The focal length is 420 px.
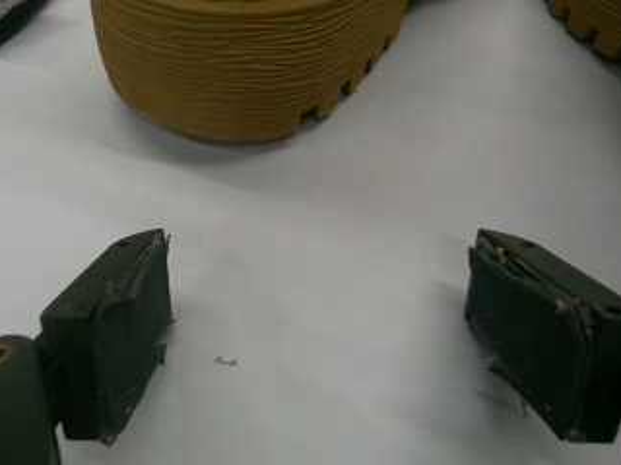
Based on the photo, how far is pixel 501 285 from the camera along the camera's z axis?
7.9 centimetres

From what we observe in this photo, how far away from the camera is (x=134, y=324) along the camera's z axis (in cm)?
7.0

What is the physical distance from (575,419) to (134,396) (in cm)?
7.0

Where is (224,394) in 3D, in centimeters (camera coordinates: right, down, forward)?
(-2.0, 3.7, 9.4)

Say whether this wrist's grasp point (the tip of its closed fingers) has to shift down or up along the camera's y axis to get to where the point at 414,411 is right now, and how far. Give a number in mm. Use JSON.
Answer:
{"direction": "down", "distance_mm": 33}

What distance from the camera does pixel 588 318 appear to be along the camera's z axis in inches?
2.49

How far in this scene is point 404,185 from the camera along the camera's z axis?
13.3 cm

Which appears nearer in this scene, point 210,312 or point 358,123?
point 210,312

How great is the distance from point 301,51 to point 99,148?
7.3 centimetres

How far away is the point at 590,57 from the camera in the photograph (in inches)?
6.99

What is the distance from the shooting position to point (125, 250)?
78 mm

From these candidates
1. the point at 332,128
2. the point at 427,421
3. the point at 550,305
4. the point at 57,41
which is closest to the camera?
the point at 550,305

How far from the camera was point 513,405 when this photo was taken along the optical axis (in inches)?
3.81

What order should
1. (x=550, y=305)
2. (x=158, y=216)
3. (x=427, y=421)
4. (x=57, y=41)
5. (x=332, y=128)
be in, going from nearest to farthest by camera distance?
(x=550, y=305), (x=427, y=421), (x=158, y=216), (x=332, y=128), (x=57, y=41)

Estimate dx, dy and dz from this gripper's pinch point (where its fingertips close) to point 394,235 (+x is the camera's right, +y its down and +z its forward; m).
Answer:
(0.023, -0.006, 0.009)

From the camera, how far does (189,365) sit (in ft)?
0.319

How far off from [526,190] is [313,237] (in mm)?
69

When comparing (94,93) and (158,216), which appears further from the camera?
(94,93)

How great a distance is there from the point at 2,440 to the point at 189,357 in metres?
0.056

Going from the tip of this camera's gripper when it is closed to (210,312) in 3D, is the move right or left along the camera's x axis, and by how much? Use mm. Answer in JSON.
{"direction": "left", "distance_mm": 26}

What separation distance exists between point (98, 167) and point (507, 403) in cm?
13.1

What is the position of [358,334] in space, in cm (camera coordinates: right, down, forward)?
(1.1, 2.5, 10.4)

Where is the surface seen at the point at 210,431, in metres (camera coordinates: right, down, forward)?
(-0.022, 0.043, 0.090)

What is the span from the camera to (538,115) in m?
0.155

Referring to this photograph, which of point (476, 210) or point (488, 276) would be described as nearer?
point (488, 276)

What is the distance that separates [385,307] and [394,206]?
0.033 meters

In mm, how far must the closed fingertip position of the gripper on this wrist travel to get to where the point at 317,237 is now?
9
